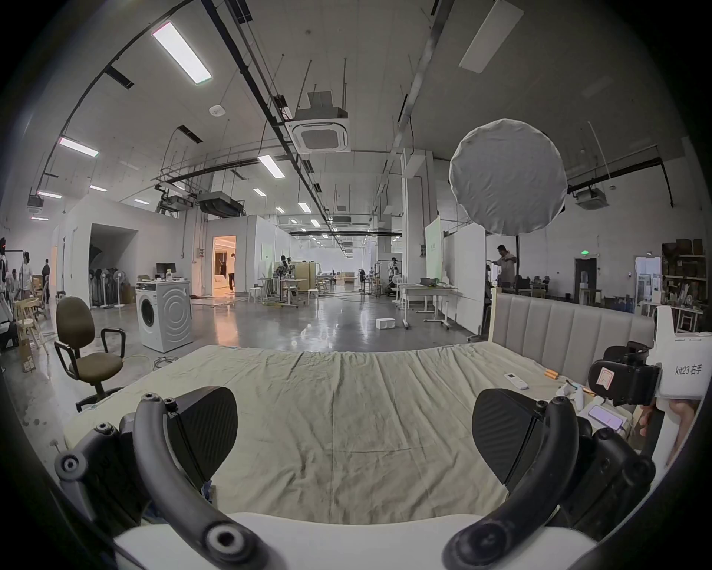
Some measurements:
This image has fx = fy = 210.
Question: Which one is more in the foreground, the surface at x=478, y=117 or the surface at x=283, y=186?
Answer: surface at x=478, y=117

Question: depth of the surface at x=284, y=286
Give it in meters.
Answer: 6.53

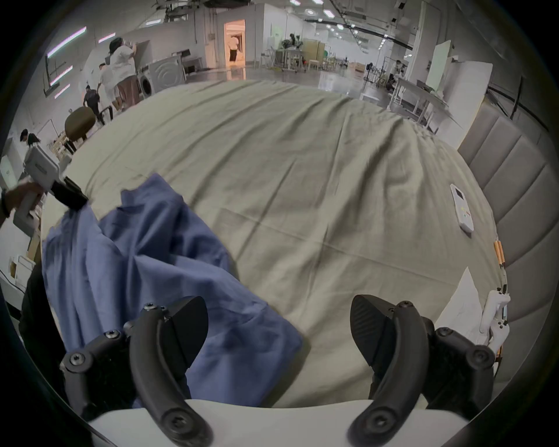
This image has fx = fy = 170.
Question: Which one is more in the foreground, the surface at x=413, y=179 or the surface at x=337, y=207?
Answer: surface at x=337, y=207

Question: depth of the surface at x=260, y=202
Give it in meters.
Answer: 0.20

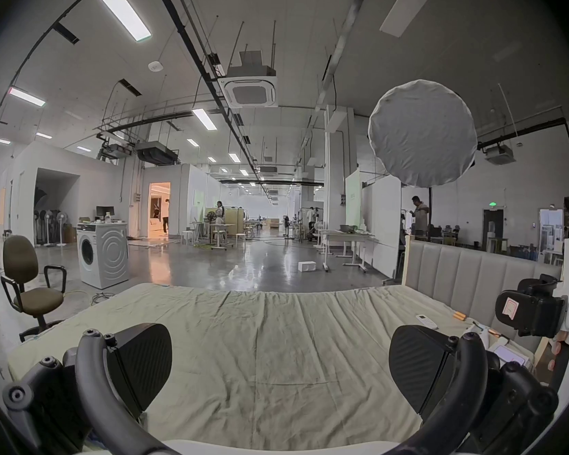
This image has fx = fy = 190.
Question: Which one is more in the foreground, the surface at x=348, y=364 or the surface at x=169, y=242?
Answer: surface at x=348, y=364

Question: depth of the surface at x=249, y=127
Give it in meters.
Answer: 7.51

